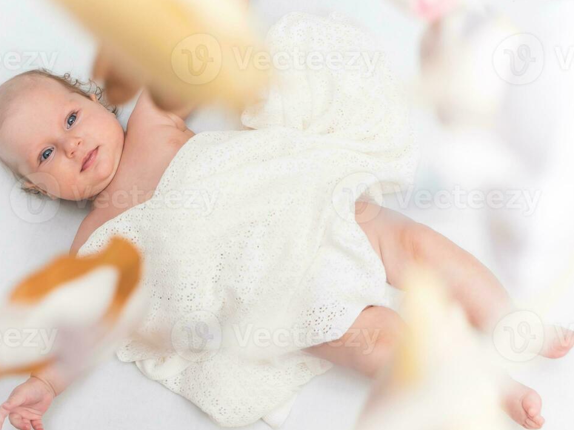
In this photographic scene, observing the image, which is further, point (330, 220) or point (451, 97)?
point (451, 97)

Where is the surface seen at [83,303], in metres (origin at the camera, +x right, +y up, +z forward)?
(-0.27, -0.12, 0.87)

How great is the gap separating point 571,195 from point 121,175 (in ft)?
2.05

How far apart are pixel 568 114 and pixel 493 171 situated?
0.15 metres

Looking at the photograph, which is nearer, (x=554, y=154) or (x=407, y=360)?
(x=407, y=360)

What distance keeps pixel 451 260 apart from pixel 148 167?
1.40 ft

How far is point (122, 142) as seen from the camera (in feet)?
3.13

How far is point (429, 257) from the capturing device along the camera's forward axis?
2.85 ft

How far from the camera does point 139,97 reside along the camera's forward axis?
100cm

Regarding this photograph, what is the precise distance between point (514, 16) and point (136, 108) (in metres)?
0.59

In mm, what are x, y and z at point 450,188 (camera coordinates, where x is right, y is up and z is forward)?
(227, 38, 958)

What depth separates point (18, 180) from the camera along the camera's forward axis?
37.1 inches

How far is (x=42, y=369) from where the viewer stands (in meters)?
0.83

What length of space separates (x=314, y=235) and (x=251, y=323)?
0.45 ft

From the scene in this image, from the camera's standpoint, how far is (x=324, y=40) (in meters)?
0.98

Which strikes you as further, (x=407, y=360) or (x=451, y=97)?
(x=451, y=97)

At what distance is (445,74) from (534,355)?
424mm

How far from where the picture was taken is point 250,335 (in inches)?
33.3

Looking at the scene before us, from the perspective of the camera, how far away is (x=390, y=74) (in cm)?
99

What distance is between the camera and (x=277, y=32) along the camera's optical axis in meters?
0.98

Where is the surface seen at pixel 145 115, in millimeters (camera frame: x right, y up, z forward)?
(-206, 144, 966)
